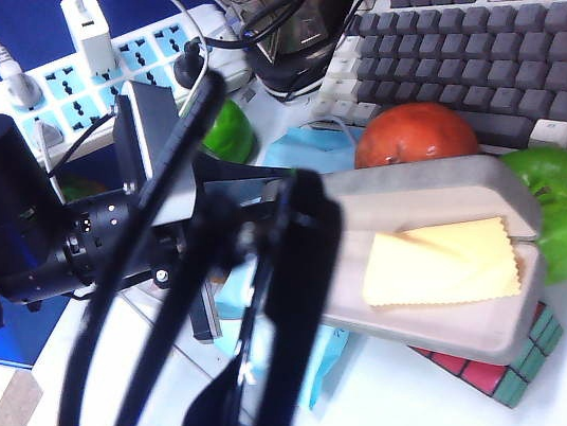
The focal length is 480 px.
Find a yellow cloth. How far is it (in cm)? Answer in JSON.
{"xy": [462, 262], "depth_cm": 25.5}
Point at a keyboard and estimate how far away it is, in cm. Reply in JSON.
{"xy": [512, 64], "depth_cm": 32.3}
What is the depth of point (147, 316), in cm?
54.6
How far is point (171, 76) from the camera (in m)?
0.54
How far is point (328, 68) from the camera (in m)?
0.44
